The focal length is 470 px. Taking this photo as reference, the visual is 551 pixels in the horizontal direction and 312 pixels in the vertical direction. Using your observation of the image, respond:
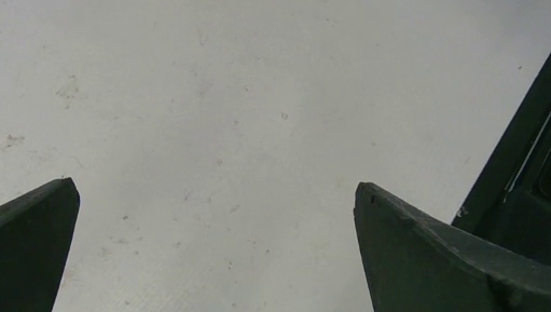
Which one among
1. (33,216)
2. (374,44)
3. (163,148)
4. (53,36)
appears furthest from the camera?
(374,44)

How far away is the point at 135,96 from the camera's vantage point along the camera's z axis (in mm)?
434

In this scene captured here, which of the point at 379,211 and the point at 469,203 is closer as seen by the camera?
the point at 379,211

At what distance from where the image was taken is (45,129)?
408 millimetres

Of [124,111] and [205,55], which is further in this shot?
[205,55]

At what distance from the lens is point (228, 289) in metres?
0.377

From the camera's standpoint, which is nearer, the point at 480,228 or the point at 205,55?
the point at 480,228

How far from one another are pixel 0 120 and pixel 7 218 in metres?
0.362

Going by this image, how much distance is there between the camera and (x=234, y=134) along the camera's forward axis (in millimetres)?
433

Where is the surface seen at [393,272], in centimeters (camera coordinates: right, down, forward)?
(2.8, 2.8, 11.9)

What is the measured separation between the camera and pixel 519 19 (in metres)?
0.540

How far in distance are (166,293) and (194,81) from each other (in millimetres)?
199

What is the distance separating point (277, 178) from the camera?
42.2 cm

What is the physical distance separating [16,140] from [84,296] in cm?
15.5

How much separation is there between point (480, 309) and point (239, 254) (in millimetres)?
322

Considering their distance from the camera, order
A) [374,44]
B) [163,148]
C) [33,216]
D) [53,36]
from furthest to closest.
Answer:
1. [374,44]
2. [53,36]
3. [163,148]
4. [33,216]

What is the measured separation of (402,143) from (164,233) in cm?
23.7

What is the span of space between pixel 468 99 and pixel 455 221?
0.132 meters

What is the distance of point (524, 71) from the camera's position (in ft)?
1.678

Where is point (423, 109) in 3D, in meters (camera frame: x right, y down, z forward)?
(0.144, -0.046, 0.474)

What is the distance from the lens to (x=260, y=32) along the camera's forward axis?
19.08 inches

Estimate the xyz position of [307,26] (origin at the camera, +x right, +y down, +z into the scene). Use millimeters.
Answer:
(33, -138, 496)

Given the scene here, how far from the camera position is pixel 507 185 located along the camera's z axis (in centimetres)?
45.5
